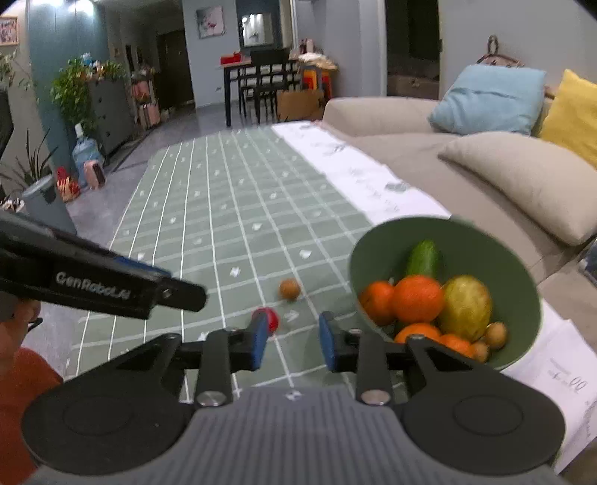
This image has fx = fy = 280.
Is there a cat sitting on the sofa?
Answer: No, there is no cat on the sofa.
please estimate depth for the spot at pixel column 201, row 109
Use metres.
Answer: 4.158 metres
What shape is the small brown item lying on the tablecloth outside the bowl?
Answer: It is roughly round, like a little ball.
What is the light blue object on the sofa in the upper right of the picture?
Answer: It is a light blue cushion.
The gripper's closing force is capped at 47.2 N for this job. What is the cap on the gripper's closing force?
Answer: 47.2 N
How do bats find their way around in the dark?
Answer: Many bats use echolocation, making high-pitched calls and listening for the echoes.
